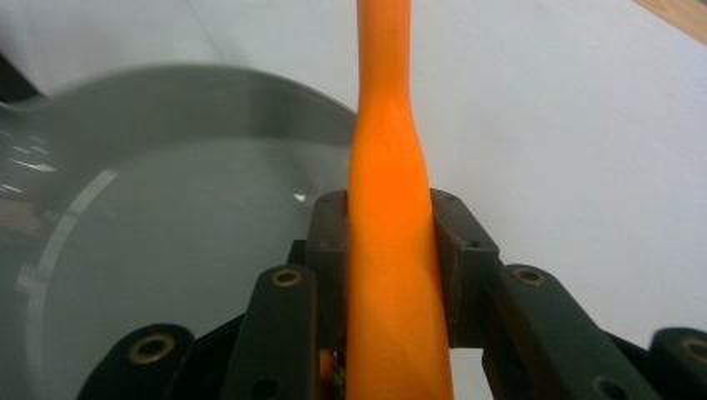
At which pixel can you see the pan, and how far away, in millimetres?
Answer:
(167, 250), 156 millimetres
